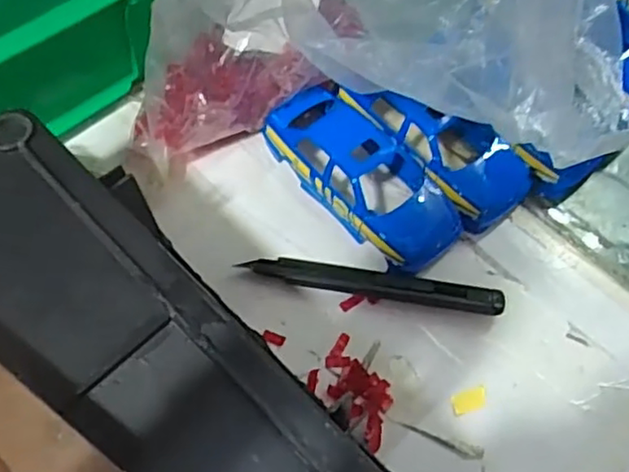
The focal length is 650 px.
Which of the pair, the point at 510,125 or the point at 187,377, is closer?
the point at 187,377

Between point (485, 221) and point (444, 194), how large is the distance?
1.16 inches

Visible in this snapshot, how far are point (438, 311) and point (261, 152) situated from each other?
0.491 ft

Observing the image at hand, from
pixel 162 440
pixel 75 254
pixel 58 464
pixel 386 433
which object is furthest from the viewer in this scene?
pixel 386 433

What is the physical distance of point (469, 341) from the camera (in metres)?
0.347

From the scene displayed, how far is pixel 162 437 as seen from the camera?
0.770 ft

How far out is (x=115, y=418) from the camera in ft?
0.783

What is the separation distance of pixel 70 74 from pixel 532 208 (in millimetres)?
306

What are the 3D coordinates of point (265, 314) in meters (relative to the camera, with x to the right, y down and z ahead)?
(-0.026, 0.042, 0.349)

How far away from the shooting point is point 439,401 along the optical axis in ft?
1.082

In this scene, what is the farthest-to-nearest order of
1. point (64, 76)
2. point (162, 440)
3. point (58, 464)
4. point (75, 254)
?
1. point (64, 76)
2. point (75, 254)
3. point (162, 440)
4. point (58, 464)

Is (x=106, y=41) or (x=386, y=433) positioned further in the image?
(x=106, y=41)

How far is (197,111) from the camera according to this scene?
364 millimetres

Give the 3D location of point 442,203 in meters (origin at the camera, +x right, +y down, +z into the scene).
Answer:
(0.072, -0.019, 0.368)

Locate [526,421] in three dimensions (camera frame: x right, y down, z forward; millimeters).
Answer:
(107, 94, 327)

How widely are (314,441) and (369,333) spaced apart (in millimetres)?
118

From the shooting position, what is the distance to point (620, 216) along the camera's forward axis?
0.394 meters

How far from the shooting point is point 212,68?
347 millimetres

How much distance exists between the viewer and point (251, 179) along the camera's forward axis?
1.312 ft

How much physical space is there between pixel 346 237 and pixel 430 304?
0.203ft

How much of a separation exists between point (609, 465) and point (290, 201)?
0.721 ft

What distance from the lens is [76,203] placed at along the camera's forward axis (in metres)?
0.282
